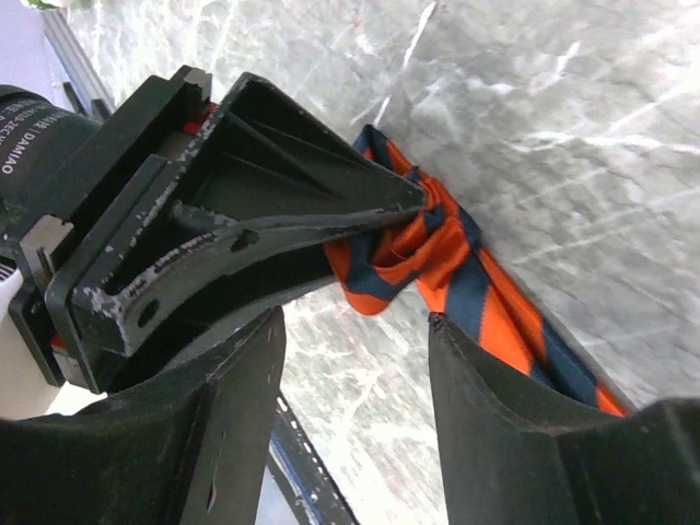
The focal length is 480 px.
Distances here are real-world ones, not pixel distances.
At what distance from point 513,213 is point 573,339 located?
4.9cm

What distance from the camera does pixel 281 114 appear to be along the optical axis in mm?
170

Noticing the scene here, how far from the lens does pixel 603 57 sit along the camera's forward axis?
0.127m

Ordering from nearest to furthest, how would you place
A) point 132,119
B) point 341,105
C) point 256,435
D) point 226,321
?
point 256,435, point 132,119, point 226,321, point 341,105

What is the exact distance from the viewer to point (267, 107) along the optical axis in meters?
0.169

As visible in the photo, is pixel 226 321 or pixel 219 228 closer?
pixel 219 228

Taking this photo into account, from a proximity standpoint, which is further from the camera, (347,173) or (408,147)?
(408,147)

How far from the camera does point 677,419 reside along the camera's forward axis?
0.031 meters

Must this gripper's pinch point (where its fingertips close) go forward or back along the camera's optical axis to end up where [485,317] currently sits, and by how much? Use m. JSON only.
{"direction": "forward", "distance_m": 0.029}

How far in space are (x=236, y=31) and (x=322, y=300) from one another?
0.541 feet

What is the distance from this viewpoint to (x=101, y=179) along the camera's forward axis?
0.124m

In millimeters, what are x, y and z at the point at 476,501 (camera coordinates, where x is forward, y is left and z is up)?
(74, -20, -38)

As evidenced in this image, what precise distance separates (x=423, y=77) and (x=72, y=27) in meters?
0.549

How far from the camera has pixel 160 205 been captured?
0.124 m

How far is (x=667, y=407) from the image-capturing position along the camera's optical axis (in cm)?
3.2

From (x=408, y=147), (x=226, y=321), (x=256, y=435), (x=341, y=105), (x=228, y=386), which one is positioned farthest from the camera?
(x=341, y=105)

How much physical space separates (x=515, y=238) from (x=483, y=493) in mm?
116

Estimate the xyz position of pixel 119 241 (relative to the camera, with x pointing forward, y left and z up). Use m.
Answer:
(0.115, 0.055, 0.005)

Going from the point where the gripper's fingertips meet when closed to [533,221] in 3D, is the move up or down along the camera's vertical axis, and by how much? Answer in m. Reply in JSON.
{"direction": "up", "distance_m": 0.032}

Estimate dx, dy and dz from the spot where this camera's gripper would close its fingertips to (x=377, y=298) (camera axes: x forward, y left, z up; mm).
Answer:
(25, -9, 5)

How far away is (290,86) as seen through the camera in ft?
0.821

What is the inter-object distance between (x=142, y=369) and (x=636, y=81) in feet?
0.550

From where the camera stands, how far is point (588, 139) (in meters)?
0.138

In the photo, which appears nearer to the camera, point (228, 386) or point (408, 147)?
point (228, 386)

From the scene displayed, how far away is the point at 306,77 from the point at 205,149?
4.46 inches

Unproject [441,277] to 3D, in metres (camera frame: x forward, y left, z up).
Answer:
(0.183, -0.036, -0.006)

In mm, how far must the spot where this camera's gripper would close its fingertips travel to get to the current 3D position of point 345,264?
32
